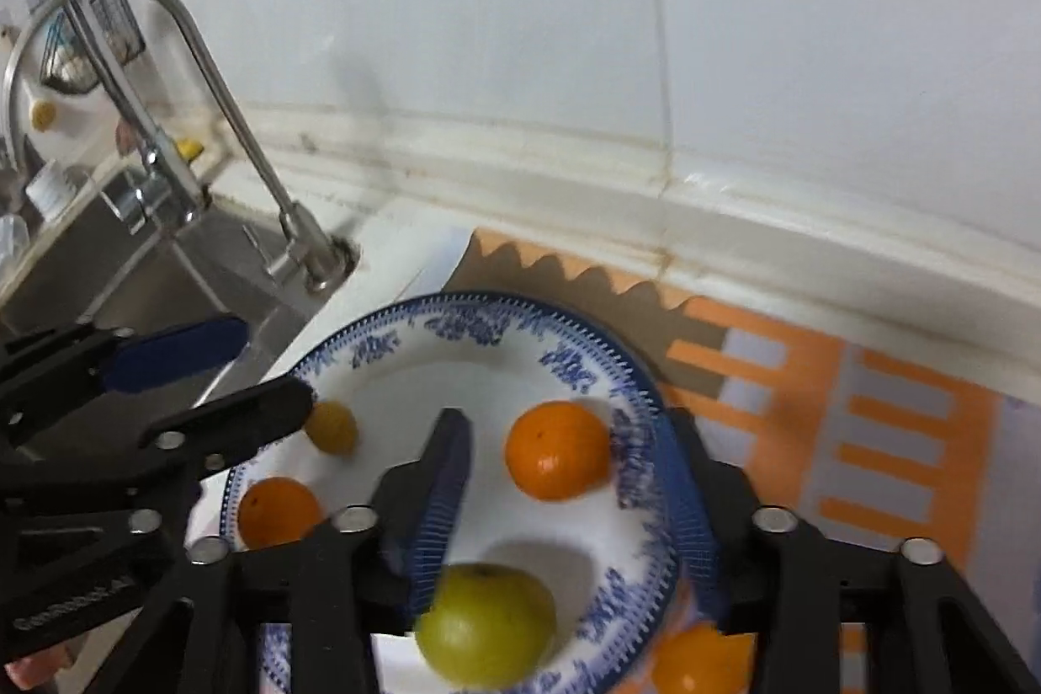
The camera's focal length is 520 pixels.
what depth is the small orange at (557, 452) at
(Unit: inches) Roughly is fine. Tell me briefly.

Approximately 7 inches.

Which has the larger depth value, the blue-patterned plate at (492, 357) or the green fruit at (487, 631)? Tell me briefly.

the blue-patterned plate

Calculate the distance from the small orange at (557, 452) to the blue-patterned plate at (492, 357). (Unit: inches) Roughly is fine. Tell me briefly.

approx 3 inches

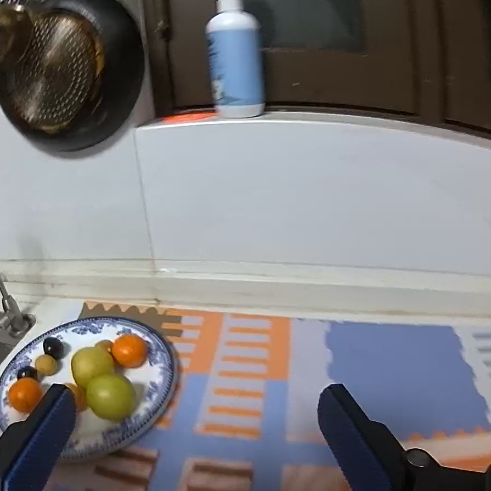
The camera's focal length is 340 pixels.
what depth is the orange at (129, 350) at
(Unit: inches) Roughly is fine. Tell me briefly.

Approximately 14 inches.

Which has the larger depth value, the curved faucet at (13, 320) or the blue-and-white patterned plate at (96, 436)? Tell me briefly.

the curved faucet

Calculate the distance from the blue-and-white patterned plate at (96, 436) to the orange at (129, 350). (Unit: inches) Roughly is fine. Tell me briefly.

approx 4 inches

